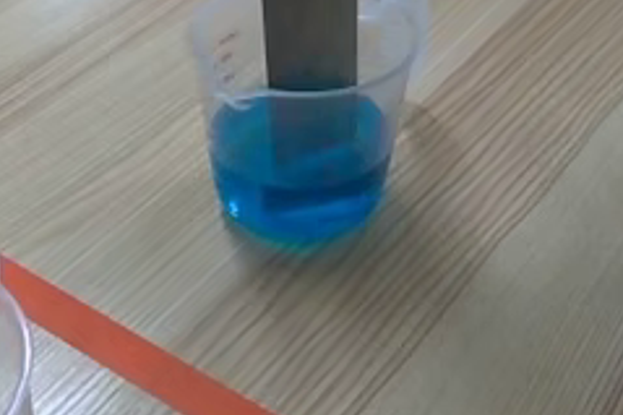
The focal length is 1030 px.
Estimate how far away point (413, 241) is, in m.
0.441
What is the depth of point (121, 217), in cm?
46.1
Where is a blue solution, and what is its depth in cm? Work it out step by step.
Pixel: (301, 168)
Edges: (215, 176), (387, 166)
Size in pixels = √((387 - 215)² + (176 - 166)²) = 172 px
Physical size ≈ 7.1 cm
Depth = focal length × physical size / size in pixels = 1030 × 7.1 / 172 = 42.5 cm
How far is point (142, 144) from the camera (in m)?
0.502
